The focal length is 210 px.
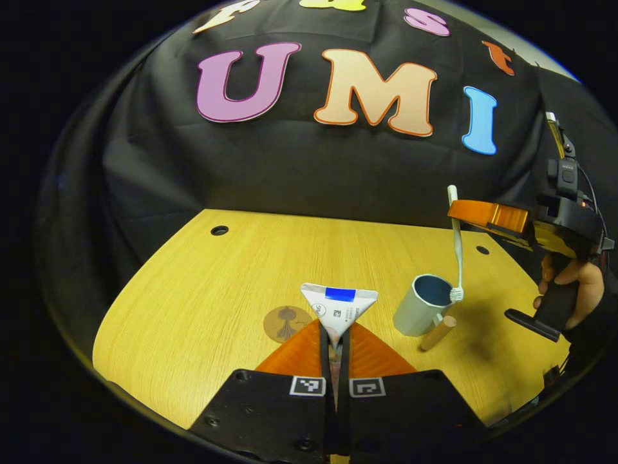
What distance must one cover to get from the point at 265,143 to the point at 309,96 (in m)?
0.186

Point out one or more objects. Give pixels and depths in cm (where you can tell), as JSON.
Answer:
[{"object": "white toothbrush", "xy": [456, 251]}, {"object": "pale cup", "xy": [422, 309], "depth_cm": 22.6}, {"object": "round brown coaster", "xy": [282, 322], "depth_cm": 29.9}, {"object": "wooden desk", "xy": [248, 270], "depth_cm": 41.4}, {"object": "white toothpaste tube", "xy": [338, 307], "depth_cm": 12.6}, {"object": "wooden handle", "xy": [438, 332], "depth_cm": 19.8}]

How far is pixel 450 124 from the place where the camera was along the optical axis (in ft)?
1.378

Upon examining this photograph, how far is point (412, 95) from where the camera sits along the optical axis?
15.50 inches

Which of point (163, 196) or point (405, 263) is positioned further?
point (163, 196)

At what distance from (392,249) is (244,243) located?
0.380 metres

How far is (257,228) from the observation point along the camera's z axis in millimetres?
575

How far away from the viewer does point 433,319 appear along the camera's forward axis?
0.220 metres

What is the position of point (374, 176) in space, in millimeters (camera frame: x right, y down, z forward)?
(183, -181, 551)

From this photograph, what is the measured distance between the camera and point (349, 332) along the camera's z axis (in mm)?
114

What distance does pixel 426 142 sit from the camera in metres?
0.468

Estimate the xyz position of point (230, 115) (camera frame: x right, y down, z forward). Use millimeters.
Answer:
(-230, -358, 454)

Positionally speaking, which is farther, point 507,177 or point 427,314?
point 507,177

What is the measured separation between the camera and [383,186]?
56.4 centimetres

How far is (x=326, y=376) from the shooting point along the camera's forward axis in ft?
0.230

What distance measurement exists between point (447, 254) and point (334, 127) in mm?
508

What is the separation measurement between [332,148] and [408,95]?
0.941 ft

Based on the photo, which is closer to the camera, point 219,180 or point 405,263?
point 405,263
